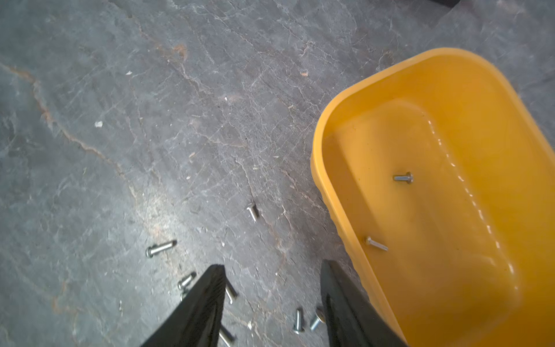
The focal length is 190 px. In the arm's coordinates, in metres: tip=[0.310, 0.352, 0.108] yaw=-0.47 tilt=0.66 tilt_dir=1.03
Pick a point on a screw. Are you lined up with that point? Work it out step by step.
Screw: pixel (155, 249)
Going straight down, the gripper lands at: (268, 243)
Error right in the image ≈ -0.106 m
Error up in the image ≈ -0.005 m
Image right, in the arm's axes = (cos(yaw), sin(yaw)) = (cos(-0.47), sin(-0.47)) = (0.892, -0.453)
Image up, in the arm's axes = (-sin(yaw), cos(yaw)) = (0.453, 0.892)
Move = error right · image right + error up · image up = -0.106 · (0.892, -0.453) + (-0.005) · (0.453, 0.892) = (-0.097, 0.044) m
Goal = tip + move = (0.310, 0.352) + (-0.097, 0.044) = (0.213, 0.396) m
Distance to move = √((-0.097)² + 0.044²) = 0.107 m
Lined up (within 0.02 m)? 0.107 ≥ 0.02, so no
